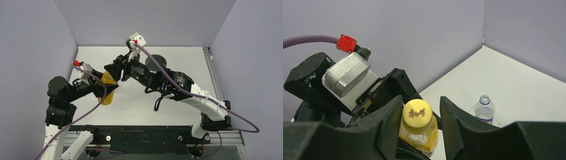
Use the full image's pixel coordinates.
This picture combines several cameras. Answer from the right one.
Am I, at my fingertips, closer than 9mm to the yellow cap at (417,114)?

no

